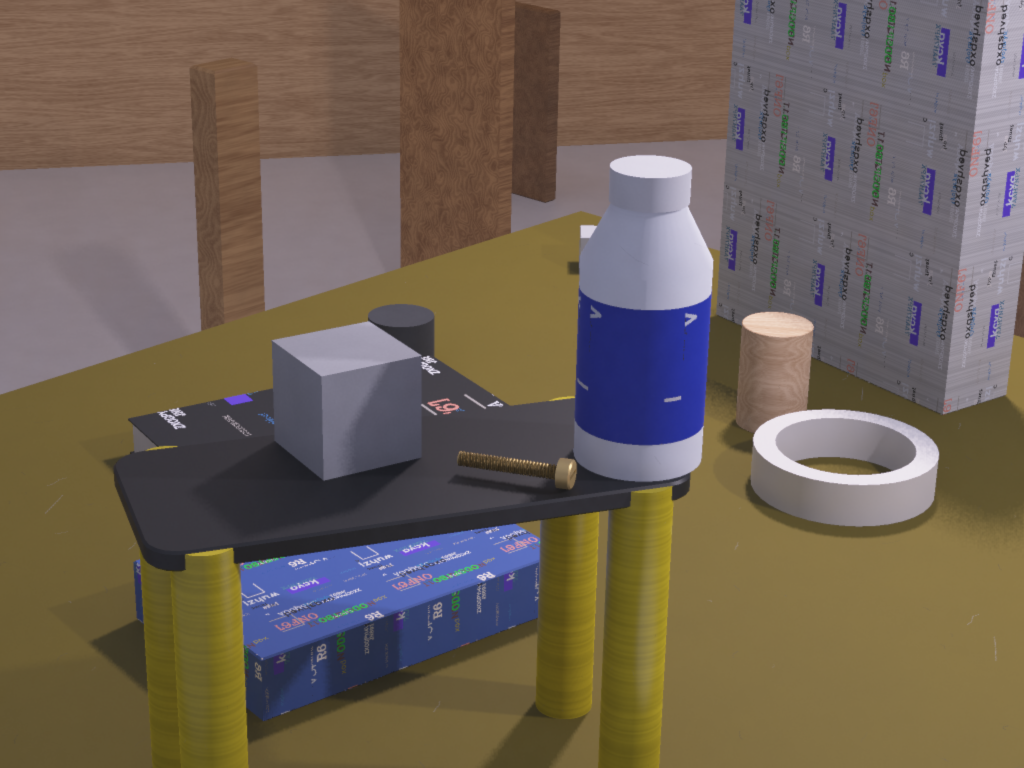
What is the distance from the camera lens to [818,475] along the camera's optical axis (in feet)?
3.38

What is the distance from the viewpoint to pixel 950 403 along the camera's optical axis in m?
1.17

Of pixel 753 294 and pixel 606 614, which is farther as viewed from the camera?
pixel 753 294

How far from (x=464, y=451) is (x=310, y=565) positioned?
19.3 cm

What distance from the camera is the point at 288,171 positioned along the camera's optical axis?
14.534 feet

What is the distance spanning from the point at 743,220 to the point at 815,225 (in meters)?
0.07

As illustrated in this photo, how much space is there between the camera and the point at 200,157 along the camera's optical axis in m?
2.86

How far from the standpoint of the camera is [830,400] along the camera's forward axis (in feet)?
3.90

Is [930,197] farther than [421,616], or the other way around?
[930,197]

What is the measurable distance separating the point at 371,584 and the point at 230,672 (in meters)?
0.20

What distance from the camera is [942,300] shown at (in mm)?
1151

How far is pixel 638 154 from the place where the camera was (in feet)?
15.13

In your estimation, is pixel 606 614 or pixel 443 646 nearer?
pixel 606 614

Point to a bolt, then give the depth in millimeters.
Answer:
[523, 467], 737 millimeters

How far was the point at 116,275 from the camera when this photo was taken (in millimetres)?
3759

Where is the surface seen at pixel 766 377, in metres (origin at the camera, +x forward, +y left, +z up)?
(1.125, -0.145, 0.004)

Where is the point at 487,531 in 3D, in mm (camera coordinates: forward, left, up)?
(949, 12, -71)

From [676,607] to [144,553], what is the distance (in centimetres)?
33.3
